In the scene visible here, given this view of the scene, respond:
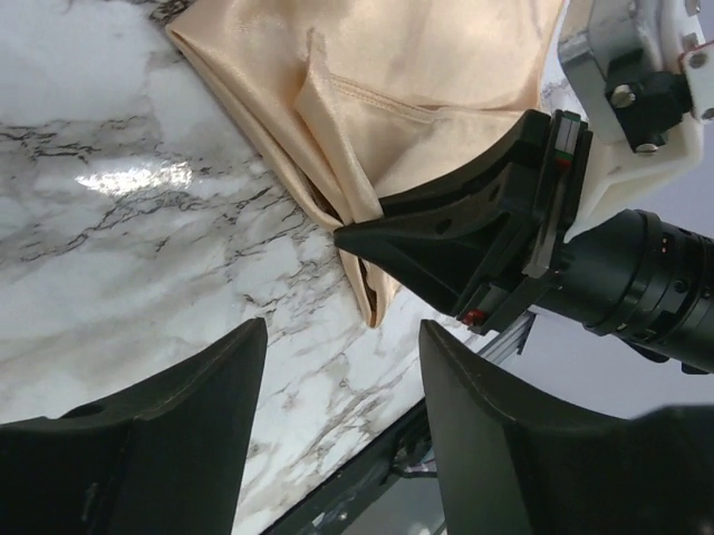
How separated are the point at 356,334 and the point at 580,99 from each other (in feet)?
0.811

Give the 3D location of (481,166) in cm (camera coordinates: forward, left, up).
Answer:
(19.7, -5.5, 4.8)

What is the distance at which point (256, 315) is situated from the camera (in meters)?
0.246

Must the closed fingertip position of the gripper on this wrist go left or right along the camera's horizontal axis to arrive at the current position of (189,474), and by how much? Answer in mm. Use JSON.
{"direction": "left", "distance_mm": 26}

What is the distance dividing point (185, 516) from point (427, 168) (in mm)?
251

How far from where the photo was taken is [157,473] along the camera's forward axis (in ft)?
0.230

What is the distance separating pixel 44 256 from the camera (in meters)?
0.151

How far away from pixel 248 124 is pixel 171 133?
3.3 cm

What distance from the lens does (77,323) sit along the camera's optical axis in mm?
170

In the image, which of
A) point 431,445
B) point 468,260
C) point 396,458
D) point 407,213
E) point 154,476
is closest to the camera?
point 154,476

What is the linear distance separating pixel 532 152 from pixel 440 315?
29.9cm

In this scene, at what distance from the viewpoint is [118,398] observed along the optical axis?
0.267ft

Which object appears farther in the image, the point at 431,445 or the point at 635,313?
the point at 431,445

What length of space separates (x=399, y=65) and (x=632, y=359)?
67.1 cm

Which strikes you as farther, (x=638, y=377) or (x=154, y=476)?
(x=638, y=377)

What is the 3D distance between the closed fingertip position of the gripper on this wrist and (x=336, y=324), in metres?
0.166

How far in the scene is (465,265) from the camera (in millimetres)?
208

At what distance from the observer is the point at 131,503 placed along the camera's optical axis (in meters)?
0.064

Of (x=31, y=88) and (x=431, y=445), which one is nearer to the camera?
(x=31, y=88)

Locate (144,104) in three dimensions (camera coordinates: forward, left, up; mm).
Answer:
(154, 77, 60)

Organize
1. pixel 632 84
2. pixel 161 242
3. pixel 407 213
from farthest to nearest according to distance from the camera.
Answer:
pixel 407 213 > pixel 161 242 > pixel 632 84

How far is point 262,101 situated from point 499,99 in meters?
0.228

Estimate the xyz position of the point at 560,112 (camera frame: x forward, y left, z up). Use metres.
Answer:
(0.179, -0.083, 0.066)

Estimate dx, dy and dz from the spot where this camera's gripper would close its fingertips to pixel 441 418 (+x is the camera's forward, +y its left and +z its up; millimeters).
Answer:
(-40, -27, -18)

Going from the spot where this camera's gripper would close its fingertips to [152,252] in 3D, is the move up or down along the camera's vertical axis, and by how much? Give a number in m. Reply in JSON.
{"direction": "up", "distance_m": 0.027}

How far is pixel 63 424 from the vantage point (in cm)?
6.1

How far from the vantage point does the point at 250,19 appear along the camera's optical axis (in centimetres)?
16.8
